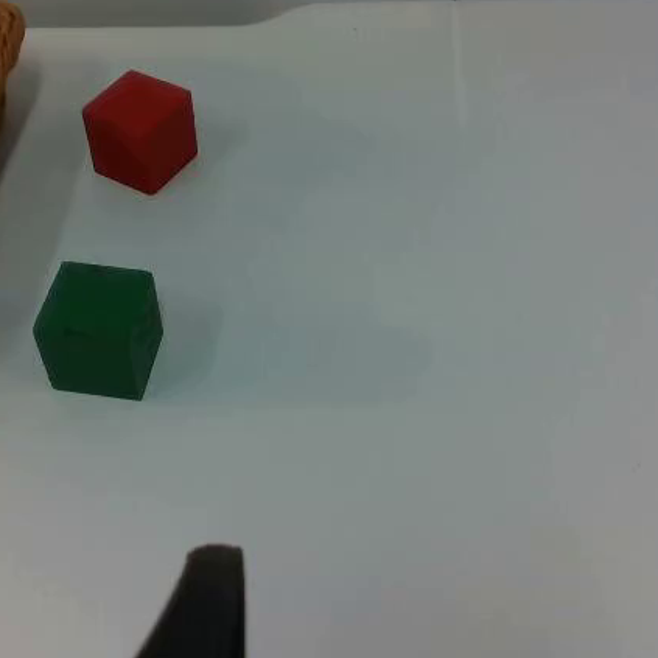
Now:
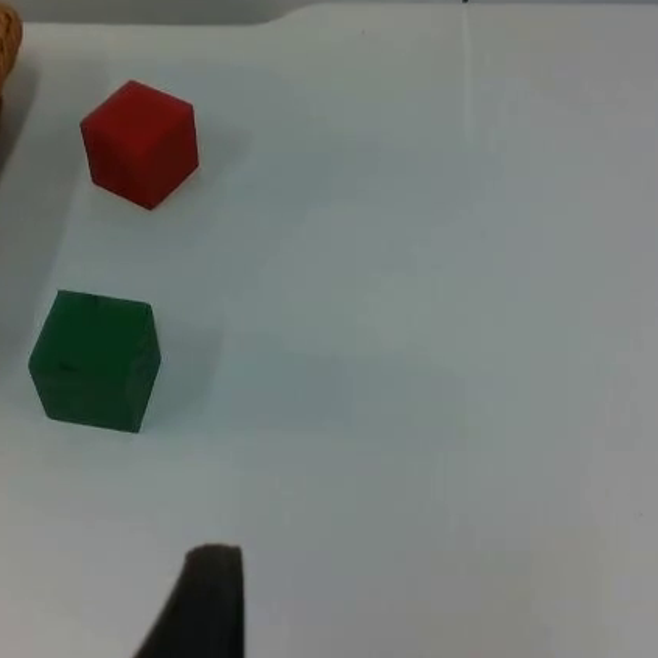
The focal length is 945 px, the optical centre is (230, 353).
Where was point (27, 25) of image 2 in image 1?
[29, 28]
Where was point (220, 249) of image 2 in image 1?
[219, 229]
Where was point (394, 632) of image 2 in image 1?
[397, 580]
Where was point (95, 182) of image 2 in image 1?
[97, 171]
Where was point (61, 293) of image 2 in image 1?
[65, 264]
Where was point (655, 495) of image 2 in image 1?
[653, 446]
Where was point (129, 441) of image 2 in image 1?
[133, 408]
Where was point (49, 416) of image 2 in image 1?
[53, 386]
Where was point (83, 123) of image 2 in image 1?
[85, 110]
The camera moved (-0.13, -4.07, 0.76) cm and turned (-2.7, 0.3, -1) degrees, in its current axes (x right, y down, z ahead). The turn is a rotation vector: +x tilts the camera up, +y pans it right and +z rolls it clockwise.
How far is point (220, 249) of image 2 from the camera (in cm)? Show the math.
Match in image 1: (219, 229)
Lens distortion: small
Without the rotation = (219, 229) rotated by (2.7, -0.3, 1) degrees = (217, 183)
Disparity in y = 183 - 249 = -66 px
Pixels from centre = 183 - 353 = -170 px
Depth = (focal length × move down - pixels from centre × move ahead) / disparity = (945 × (-4.07) - (-170) × 0.76) / (-66) = (-3846.15 - (-129.2)) / (-66) = -3716.95 / (-66) = 56.3 cm
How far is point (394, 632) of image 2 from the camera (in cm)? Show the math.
Match in image 1: (397, 580)
Lens distortion: small
Without the rotation = (397, 580) rotated by (2.7, -0.3, 1) degrees = (387, 536)
Disparity in y = 536 - 632 = -96 px
Pixels from centre = 536 - 353 = 183 px
Depth = (focal length × move down - pixels from centre × move ahead) / disparity = (945 × (-4.07) - 183 × 0.76) / (-96) = (-3846.15 - 139.08) / (-96) = -3985.23 / (-96) = 41.5 cm
